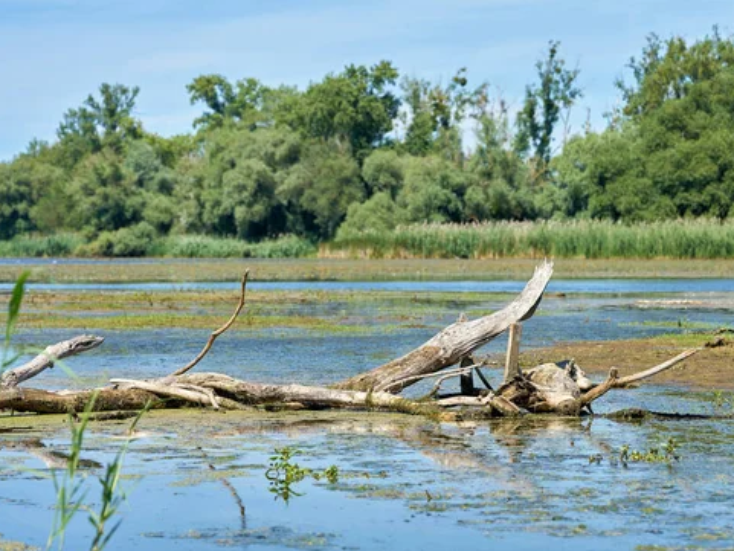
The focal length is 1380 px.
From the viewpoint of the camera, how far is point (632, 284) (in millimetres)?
41870

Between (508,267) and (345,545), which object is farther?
(508,267)

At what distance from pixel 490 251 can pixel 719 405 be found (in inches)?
2012

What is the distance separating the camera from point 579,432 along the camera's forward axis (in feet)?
40.1

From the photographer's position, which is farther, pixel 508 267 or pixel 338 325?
pixel 508 267

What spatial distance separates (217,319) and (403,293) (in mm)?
10519

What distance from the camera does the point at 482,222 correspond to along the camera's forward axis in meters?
77.7

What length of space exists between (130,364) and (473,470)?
30.3 ft

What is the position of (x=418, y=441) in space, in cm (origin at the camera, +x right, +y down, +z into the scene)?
(44, 142, 1179)

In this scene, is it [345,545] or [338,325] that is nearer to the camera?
[345,545]

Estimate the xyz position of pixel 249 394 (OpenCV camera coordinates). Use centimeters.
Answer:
(-115, 117, 1361)

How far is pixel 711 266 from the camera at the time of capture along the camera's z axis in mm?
53371

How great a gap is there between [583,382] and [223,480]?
471 centimetres

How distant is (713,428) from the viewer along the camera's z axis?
40.5ft

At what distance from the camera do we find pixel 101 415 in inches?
513

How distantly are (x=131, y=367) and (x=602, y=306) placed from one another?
1591cm

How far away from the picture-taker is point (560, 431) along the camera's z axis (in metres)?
12.3

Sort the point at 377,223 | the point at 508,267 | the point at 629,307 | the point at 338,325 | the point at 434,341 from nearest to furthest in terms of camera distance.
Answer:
1. the point at 434,341
2. the point at 338,325
3. the point at 629,307
4. the point at 508,267
5. the point at 377,223

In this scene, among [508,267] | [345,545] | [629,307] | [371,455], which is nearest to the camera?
[345,545]

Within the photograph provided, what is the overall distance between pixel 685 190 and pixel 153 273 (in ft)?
103

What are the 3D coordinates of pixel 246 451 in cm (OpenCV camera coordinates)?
(-98, 143, 1129)

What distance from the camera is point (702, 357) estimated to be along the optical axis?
18.5m

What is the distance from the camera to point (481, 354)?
20.8 m
